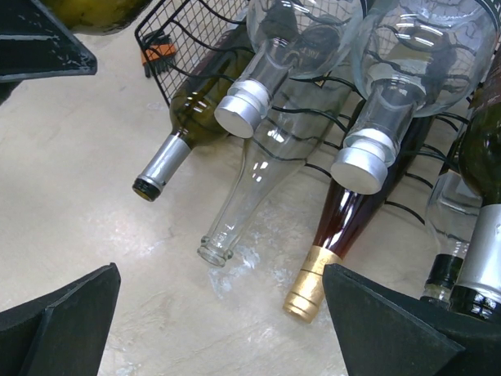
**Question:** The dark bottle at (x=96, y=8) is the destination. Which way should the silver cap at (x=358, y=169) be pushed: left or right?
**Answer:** left

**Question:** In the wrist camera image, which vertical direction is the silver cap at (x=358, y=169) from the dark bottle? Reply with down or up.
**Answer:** down

